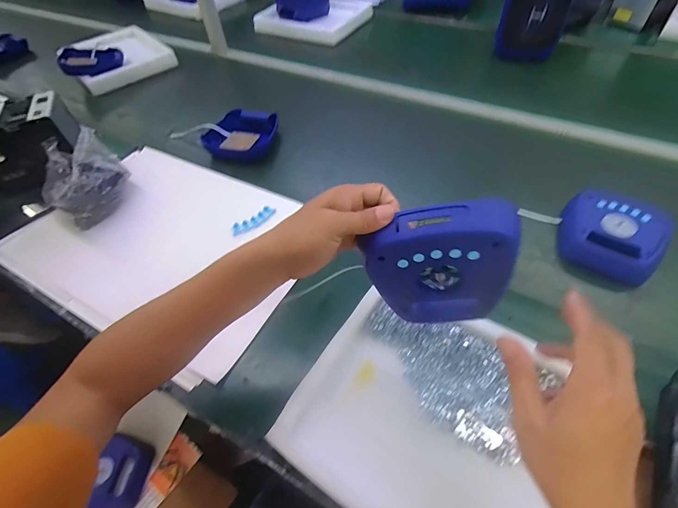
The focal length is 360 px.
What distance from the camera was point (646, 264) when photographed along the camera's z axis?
1.887 feet

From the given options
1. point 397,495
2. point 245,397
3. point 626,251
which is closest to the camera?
point 397,495

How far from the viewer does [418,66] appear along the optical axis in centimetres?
123.9

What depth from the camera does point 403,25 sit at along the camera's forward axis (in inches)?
52.00

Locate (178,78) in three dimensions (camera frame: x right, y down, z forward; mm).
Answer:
(-548, -599, 1233)

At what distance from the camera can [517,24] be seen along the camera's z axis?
1.029 metres

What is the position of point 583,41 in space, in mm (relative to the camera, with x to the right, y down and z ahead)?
(776, -675, 1144)

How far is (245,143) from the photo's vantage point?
34.52 inches

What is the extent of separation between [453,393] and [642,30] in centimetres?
133.1

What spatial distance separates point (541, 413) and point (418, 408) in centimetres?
21.3

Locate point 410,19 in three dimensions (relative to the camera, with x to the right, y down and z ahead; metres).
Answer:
(0.260, -0.860, 1.321)

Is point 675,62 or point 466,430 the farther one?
point 675,62

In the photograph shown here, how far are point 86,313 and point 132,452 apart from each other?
0.368m

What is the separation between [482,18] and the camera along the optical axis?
1.296 meters

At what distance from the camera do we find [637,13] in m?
1.108

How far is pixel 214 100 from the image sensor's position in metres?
1.417

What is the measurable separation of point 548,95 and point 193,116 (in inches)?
50.47

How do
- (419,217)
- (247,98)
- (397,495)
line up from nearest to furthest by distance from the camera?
(419,217)
(397,495)
(247,98)

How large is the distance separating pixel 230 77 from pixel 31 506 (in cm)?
144.9

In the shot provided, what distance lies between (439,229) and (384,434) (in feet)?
0.911

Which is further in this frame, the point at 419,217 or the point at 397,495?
the point at 397,495

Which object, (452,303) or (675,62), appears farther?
(675,62)

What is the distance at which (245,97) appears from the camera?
150.0 cm
